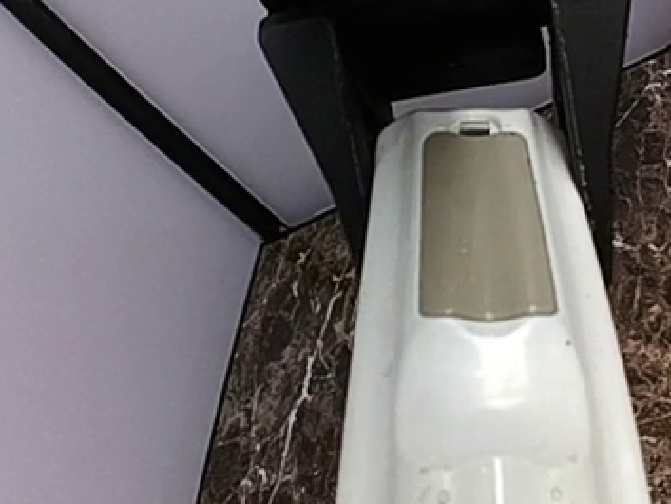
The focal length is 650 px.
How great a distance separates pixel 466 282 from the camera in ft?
0.374

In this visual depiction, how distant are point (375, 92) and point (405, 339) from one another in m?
0.084

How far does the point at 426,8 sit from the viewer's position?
0.150m

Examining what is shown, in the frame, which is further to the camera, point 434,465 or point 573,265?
point 573,265

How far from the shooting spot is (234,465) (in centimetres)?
71.0

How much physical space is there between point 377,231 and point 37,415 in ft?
2.074

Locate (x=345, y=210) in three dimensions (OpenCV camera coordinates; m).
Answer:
(0.002, -0.010, 0.156)

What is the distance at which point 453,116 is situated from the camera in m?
0.149

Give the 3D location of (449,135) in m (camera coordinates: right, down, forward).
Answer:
(0.026, -0.026, 0.144)

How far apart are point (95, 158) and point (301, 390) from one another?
40.8 centimetres

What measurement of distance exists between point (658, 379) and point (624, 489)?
1.317ft

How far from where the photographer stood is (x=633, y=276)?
1.637 feet

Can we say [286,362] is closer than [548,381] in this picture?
No

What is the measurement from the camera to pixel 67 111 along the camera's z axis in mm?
808

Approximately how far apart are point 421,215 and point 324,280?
677mm

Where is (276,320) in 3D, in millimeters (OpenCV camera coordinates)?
(-75, 87, 825)

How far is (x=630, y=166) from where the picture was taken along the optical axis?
566mm

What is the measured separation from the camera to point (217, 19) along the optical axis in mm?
772

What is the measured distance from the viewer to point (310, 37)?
15.2 cm

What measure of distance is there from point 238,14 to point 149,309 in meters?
0.383

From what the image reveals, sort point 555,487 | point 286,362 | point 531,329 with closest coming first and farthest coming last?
point 555,487
point 531,329
point 286,362

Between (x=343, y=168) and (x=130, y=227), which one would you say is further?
(x=130, y=227)

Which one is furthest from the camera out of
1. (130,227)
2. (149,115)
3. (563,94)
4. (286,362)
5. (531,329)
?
(149,115)
